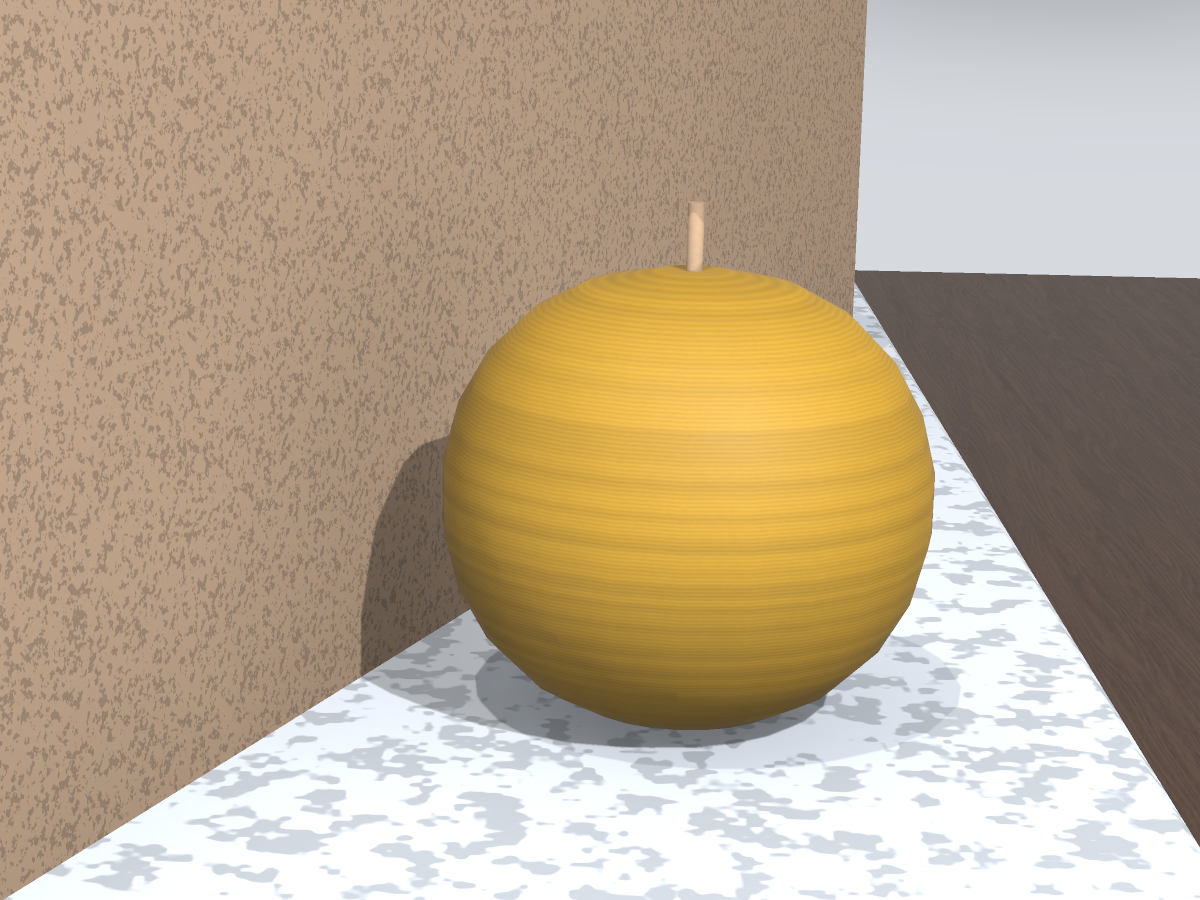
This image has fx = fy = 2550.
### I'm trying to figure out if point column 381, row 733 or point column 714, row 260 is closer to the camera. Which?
point column 381, row 733

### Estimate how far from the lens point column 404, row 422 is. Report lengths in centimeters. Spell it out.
forty-one centimetres

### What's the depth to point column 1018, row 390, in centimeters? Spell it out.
three hundred ninety-eight centimetres

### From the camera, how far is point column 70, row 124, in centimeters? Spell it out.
thirty-one centimetres

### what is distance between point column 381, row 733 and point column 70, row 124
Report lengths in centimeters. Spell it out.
eleven centimetres

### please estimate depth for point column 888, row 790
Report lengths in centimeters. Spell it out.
thirty-six centimetres

